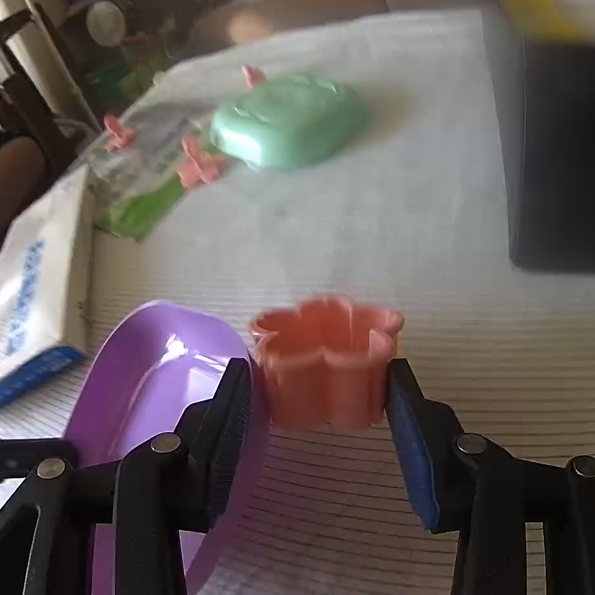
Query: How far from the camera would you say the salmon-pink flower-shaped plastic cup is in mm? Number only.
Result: 110
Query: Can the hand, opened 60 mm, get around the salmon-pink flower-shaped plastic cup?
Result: yes
